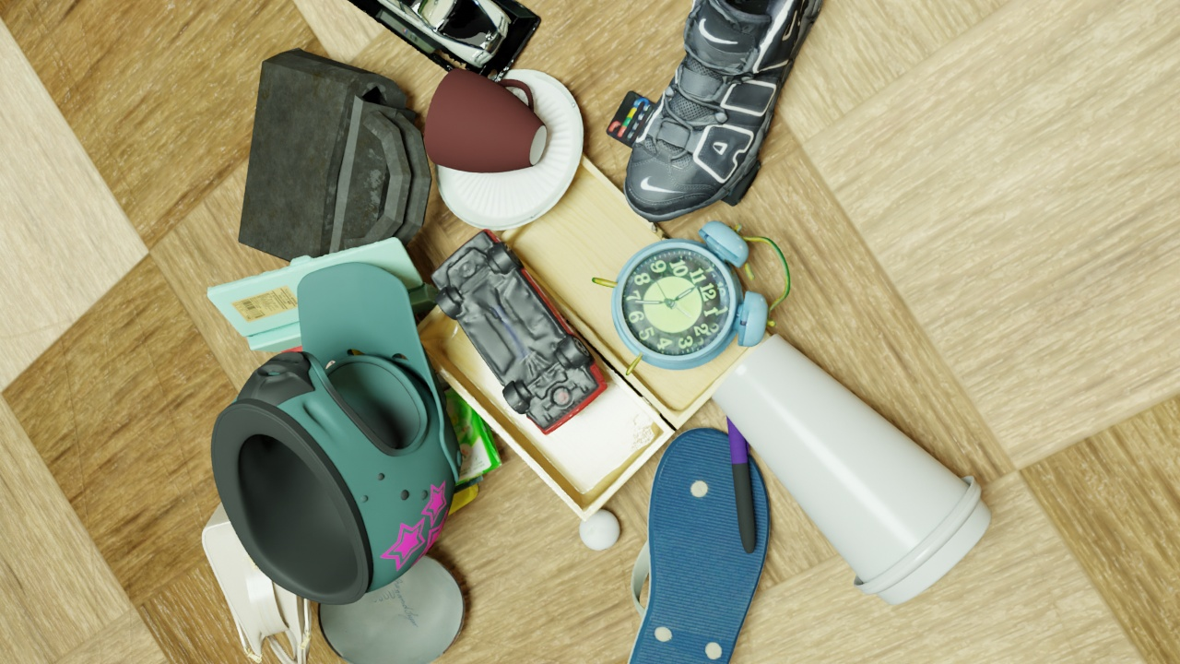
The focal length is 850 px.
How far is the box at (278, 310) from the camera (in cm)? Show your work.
Edge pixels: (227, 321), (416, 269)
Physical span across the view: about 18.9 cm
Apparent span = sqrt((416 - 227)^2 + (321 - 269)^2) = 196 px
Distance = focal length * physical span / apparent span = 850 * 18.9 / 196 = 82.0 cm
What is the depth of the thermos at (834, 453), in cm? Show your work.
Edge pixels: (765, 339), (946, 573)
Physical span across the view: about 25.0 cm
Apparent span = sqrt((946 - 765)^2 + (573 - 339)^2) = 296 px
Distance = focal length * physical span / apparent span = 850 * 25.0 / 296 = 71.8 cm
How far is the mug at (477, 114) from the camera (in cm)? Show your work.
Edge pixels: (423, 128), (546, 128)
Physical span across the view: about 10.9 cm
Apparent span = 546 - 423 = 123 px
Distance = focal length * physical span / apparent span = 850 * 10.9 / 123 = 75.3 cm
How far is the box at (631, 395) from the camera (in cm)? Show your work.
Edge pixels: (499, 232), (688, 421)
Physical span across the view: about 25.3 cm
Apparent span = sqrt((688 - 499)^2 + (421 - 232)^2) = 267 px
Distance = focal length * physical span / apparent span = 850 * 25.3 / 267 = 80.5 cm
